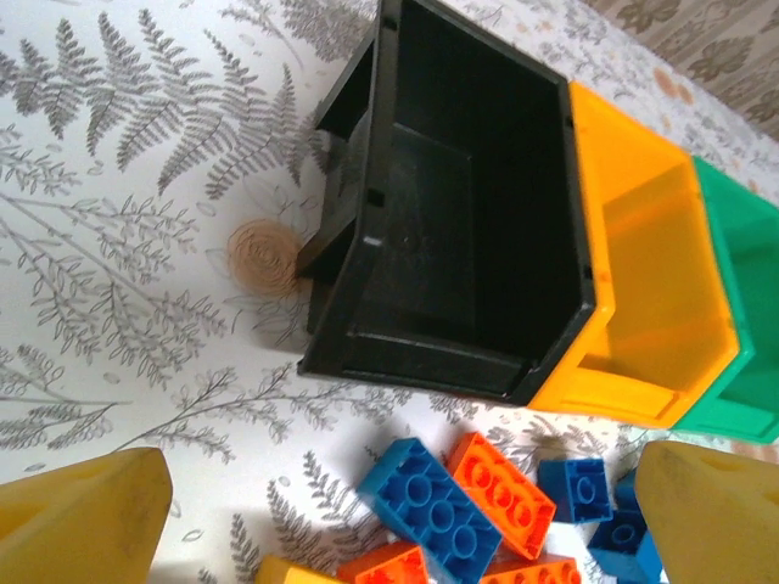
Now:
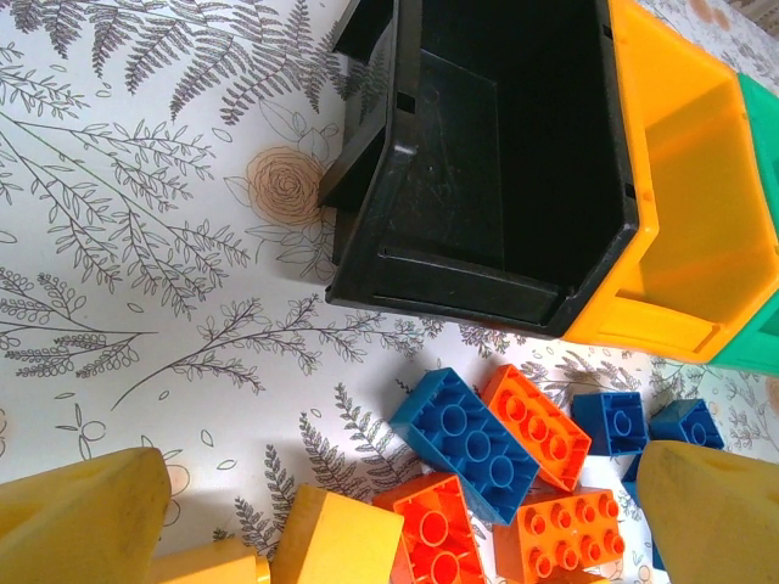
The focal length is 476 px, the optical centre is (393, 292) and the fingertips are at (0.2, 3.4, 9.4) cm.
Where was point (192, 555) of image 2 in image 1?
out of view
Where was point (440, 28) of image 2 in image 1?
[416, 109]
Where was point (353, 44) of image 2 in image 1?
[335, 124]
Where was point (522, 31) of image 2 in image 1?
[493, 114]
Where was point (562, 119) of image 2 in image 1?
[529, 199]
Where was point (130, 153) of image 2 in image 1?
[117, 228]
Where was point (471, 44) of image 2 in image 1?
[446, 123]
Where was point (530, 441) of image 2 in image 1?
[495, 508]
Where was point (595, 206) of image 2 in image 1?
[557, 284]
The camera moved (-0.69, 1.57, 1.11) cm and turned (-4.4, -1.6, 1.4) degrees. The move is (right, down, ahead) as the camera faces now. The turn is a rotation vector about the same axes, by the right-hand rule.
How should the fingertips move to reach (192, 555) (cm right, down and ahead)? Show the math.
Same point in image 1: out of view, so can't triangulate
Depth ≈ 15.4 cm
Right of the camera = (x − centre x) × depth / focal length = (192 − 393) × 15.4 / 476 = -6.5 cm
Down from the camera = (y − centre y) × depth / focal length = (555 − 292) × 15.4 / 476 = 8.5 cm
From the fingertips = (right, down, depth) − fingertips = (-6.5, 8.5, 15.4) − (0.2, 3.4, 9.4) = (-6.7, 5.1, 6.0) cm
Would closing now pinch that exact spot? no
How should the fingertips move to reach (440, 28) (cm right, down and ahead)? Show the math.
Same point in image 1: (416, 109)
Lens distortion: small
Corrected for the turn = (416, 109) rotated by (4.4, 1.6, -1.4) degrees = (425, 65)
Disparity in y = 65 − 28 = 37 px
Pixels from centre = 65 − 292 = -227 px
Depth = (focal length × move down − pixels from centre × move ahead) / disparity = (476 × 1.57 − (-227) × 1.11) / 37 = (747.32 − (-251.97)) / 37 = 999.29 / 37 = 27.0 cm
Right of the camera ≈ 2.7 cm
Down from the camera ≈ -15.2 cm
From the fingertips = (right, down, depth) − fingertips = (2.7, -15.2, 27.0) − (0.2, 3.4, 9.4) = (2.5, -18.6, 17.6) cm
Would closing now pinch that exact spot? no
